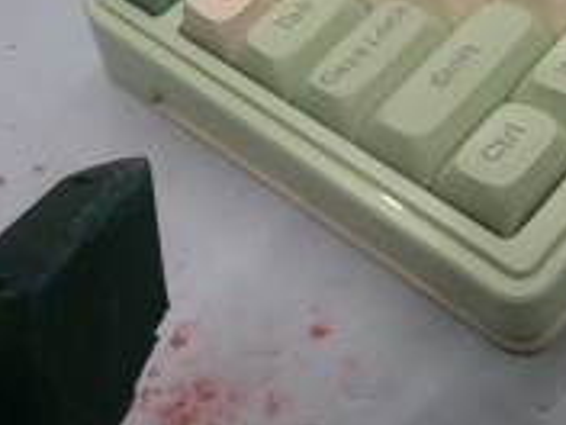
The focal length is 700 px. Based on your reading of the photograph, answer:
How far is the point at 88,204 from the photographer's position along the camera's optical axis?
0.308ft

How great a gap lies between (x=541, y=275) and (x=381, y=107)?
4.7 cm

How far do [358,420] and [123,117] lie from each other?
0.11 meters

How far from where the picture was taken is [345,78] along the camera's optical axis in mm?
140

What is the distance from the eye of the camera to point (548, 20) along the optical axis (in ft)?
0.45

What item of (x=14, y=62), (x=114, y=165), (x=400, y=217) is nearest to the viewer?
(x=114, y=165)

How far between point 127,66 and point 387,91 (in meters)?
0.08

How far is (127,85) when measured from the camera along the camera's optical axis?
8.16 inches

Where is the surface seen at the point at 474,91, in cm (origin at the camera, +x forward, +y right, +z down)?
(12.9, 3.6, -2.3)

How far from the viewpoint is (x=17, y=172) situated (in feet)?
0.68

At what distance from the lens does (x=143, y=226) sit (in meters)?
0.10

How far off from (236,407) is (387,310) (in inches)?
1.45

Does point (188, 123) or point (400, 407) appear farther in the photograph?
point (188, 123)

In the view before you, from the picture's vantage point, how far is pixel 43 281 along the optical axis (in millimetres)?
76

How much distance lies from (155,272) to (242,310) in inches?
2.02

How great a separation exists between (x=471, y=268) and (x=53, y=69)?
0.16 meters

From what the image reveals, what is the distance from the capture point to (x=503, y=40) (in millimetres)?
133

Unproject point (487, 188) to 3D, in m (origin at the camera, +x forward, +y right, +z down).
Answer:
(0.118, 0.035, -0.004)

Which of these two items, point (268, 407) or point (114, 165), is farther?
point (268, 407)

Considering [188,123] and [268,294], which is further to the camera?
[188,123]

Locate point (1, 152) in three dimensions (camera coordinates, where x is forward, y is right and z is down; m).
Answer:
(0.213, -0.080, -0.017)

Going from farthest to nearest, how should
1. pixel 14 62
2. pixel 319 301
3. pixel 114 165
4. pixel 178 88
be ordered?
pixel 14 62
pixel 178 88
pixel 319 301
pixel 114 165

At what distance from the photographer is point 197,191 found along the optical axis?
0.589 ft
